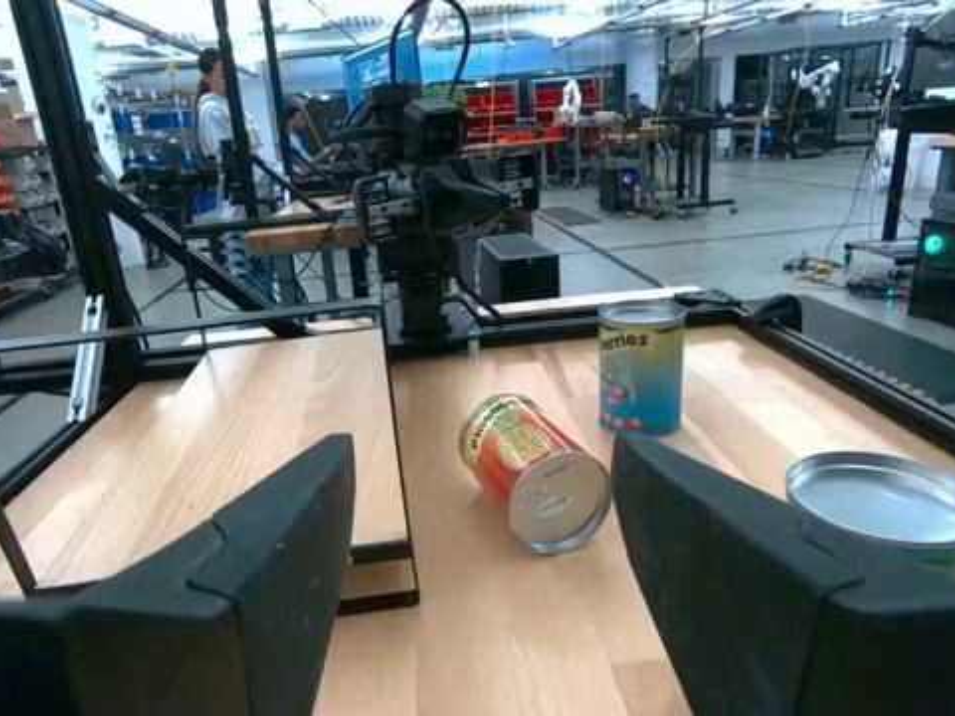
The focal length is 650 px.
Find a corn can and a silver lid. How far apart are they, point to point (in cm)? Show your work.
Corn can: at (641, 325), depth ≈ 48.9 cm
Silver lid: at (884, 496), depth ≈ 25.9 cm
Difference across the image ≈ 8.4 cm
Depth difference = 48.9 − 25.9 = 23.0 cm
Distance = √(difference across the image² + depth difference²) = √(8.4² + 23.0²) = 24.5 cm
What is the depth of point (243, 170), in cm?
191.8
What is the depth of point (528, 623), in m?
0.336
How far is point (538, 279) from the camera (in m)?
2.512
